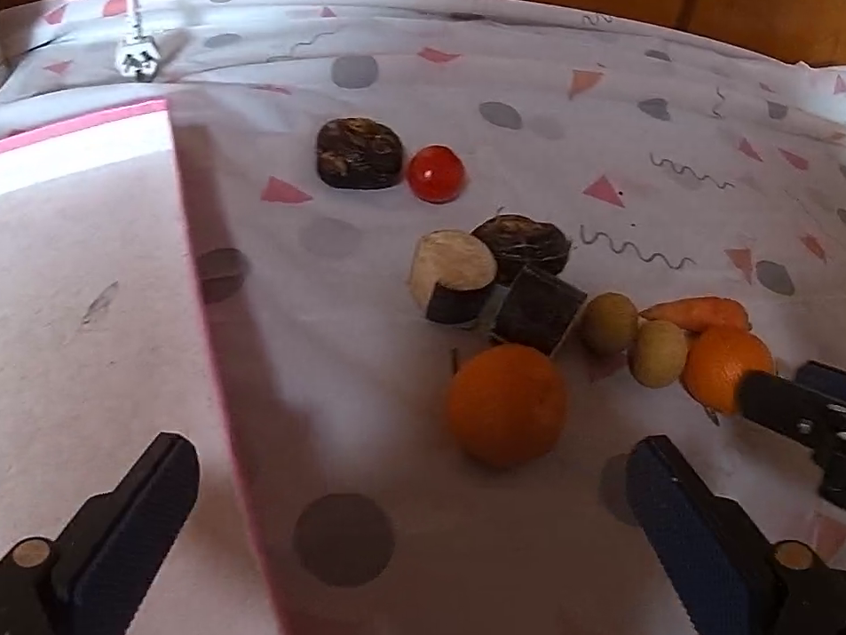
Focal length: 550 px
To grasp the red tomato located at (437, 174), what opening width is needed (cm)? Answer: Around 3.0 centimetres across.
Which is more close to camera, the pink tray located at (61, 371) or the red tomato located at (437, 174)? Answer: The pink tray.
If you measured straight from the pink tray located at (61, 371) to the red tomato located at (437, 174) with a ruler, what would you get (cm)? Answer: About 18.9 centimetres apart.
